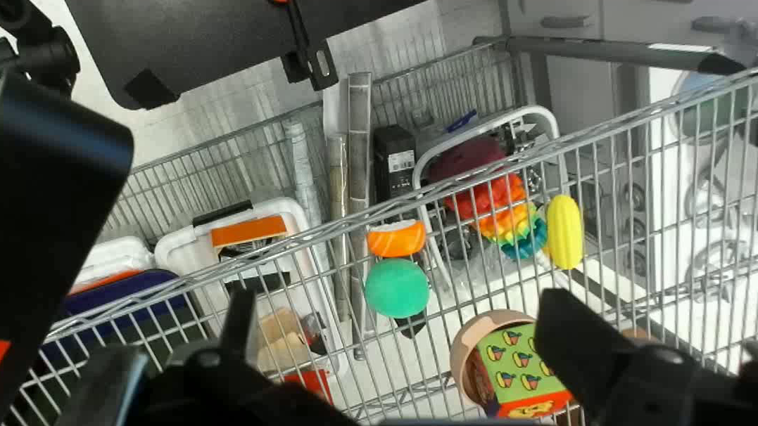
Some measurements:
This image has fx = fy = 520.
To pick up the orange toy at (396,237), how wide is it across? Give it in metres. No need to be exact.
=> 0.04
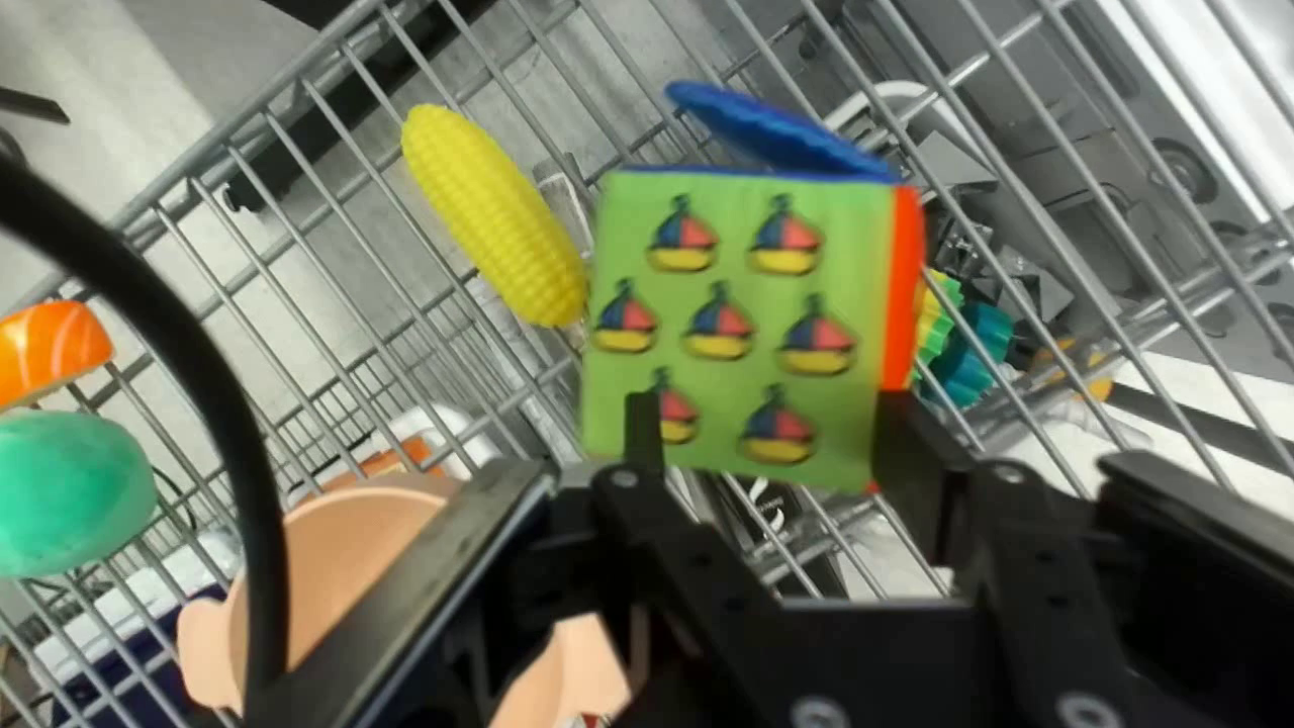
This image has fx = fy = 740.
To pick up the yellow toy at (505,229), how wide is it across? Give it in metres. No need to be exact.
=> 0.03
